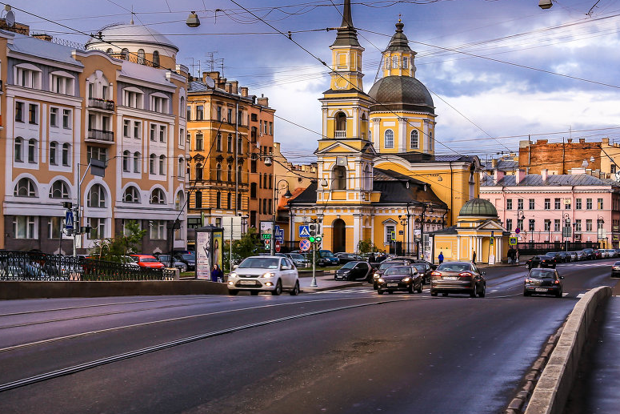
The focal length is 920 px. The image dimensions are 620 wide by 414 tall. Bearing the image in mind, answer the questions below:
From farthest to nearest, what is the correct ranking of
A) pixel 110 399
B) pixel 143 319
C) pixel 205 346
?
1. pixel 143 319
2. pixel 205 346
3. pixel 110 399

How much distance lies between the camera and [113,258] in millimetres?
47054

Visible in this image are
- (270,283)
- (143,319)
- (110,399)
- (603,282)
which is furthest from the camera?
(603,282)

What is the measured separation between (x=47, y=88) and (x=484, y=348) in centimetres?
5875

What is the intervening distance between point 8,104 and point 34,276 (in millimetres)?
35705

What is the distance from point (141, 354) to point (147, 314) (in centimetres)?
767

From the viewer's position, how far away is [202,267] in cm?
4461

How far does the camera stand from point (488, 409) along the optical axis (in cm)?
944

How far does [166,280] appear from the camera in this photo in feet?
126

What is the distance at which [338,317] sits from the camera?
2035 cm

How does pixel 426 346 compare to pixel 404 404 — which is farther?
pixel 426 346

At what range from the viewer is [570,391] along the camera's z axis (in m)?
9.93

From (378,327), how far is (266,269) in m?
16.7

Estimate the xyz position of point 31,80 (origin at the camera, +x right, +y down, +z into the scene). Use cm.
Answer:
(-1992, -908, 6686)

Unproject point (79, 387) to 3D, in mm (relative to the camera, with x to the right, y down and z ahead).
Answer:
(-2487, 1953, 10191)

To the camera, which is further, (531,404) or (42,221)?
(42,221)

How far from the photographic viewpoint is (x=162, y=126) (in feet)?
263

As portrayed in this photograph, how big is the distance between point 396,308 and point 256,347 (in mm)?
10178

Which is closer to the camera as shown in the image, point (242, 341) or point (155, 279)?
point (242, 341)

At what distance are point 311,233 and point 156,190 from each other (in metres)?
29.8

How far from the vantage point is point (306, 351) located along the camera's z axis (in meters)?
13.7

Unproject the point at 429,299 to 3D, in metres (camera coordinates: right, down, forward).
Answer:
(4.14, 3.19, 31.88)

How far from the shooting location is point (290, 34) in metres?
30.2
